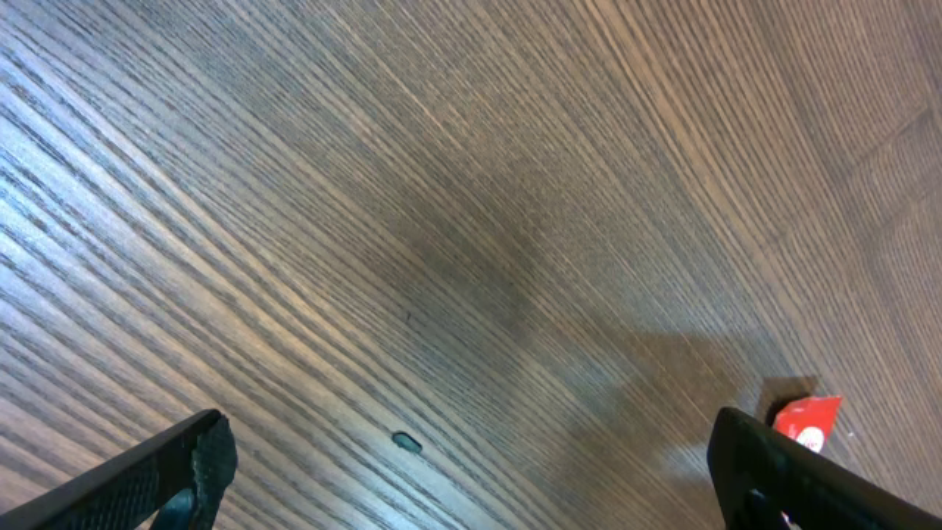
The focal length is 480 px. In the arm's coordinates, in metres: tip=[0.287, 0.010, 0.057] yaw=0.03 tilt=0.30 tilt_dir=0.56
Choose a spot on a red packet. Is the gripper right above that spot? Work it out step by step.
Red packet: pixel (805, 418)
Spot straight below the gripper: (415, 305)
Error right in the image ~ 0.184 m
Error up in the image ~ -0.076 m
Image right, in the arm's axes = (cos(yaw), sin(yaw)) = (cos(0.03), sin(0.03)) = (1.000, 0.030)
Image up, in the arm's axes = (-sin(yaw), cos(yaw)) = (-0.030, 1.000)
Move = error right * image right + error up * image up = 0.184 * (1.000, 0.030) + (-0.076) * (-0.030, 1.000) = (0.186, -0.070) m
Goal = tip + move = (0.287, 0.010) + (0.186, -0.070) = (0.473, -0.060) m
Distance to move = sqrt(0.186**2 + (-0.070)**2) = 0.199 m
Lined up (within 0.02 m)? 0.199 >= 0.02, so no
